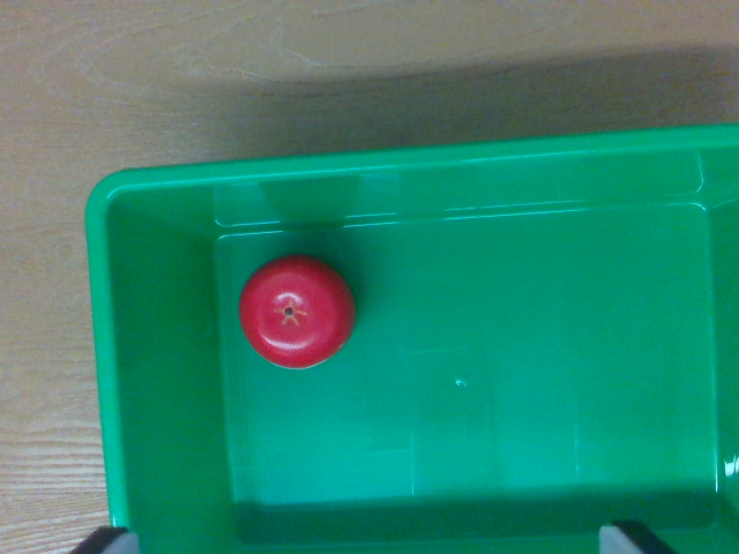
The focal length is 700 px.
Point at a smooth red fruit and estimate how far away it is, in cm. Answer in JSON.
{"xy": [296, 305], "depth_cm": 43.5}
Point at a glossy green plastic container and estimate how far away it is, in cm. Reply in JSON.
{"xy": [529, 389], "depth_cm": 49.5}
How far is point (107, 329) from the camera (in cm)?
38.5
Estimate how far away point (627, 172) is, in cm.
40.2
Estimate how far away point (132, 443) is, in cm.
39.6
